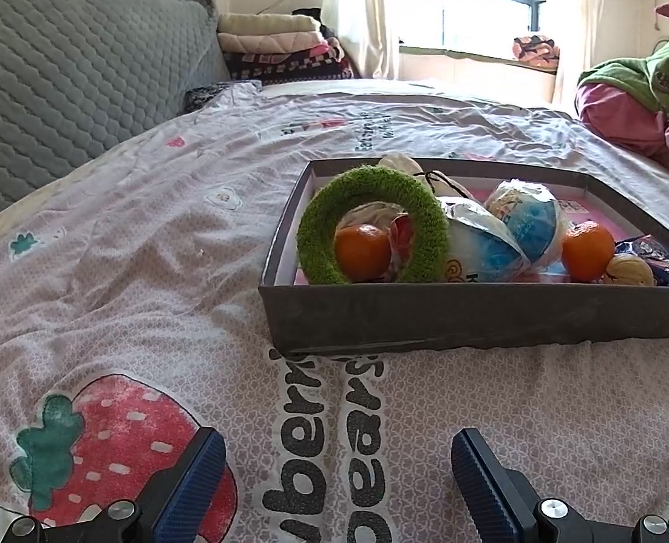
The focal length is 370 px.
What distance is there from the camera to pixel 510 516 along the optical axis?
0.063 metres

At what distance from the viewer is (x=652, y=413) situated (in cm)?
11.6

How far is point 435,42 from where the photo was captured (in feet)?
9.390

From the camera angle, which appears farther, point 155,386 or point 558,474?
point 155,386

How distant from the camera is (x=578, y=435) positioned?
0.115 m

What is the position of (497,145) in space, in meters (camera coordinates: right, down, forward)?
(0.245, -0.202, 0.517)

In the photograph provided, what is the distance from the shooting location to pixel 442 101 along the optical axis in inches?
31.51

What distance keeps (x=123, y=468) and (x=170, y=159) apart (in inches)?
18.35

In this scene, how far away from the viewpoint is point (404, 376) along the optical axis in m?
0.150

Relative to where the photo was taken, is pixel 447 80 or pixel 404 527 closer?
pixel 404 527

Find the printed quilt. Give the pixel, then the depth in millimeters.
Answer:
(117,281), 236 millimeters

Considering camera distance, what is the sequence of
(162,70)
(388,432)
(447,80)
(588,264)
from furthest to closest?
1. (447,80)
2. (162,70)
3. (588,264)
4. (388,432)

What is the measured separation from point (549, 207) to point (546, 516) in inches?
6.85

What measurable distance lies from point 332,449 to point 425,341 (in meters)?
0.070

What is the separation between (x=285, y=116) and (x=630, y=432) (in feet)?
2.301

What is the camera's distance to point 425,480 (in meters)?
0.109

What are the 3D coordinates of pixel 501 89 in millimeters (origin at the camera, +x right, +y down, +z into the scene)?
(1264, -1479, 2486)

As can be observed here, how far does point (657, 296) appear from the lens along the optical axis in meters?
0.147
